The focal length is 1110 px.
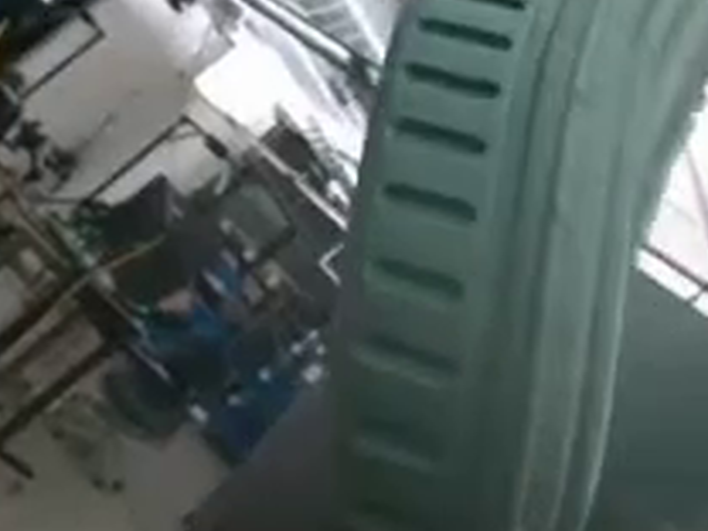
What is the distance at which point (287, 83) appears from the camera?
4933 mm

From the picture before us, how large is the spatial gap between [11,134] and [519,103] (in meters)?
4.99

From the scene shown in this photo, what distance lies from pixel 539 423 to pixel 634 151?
0.02 metres

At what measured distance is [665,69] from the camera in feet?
0.29

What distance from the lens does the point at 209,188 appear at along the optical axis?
494.9 cm

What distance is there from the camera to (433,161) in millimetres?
79

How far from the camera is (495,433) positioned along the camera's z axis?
0.252ft

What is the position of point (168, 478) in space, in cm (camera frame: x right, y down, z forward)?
(-90.0, 102.4, 530.7)

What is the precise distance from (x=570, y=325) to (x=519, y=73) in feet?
0.06

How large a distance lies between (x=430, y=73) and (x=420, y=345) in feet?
0.07

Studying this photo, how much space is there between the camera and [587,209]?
8.0cm

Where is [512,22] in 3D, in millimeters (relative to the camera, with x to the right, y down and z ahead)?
(11, -18, 80)

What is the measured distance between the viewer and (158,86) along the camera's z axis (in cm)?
485.4

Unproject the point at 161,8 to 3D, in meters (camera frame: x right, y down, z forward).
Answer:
(-0.850, -1.132, 4.795)

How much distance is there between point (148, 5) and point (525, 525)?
4.93 metres

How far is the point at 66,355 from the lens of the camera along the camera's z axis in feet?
16.77

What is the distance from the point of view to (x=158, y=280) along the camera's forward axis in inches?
197.32
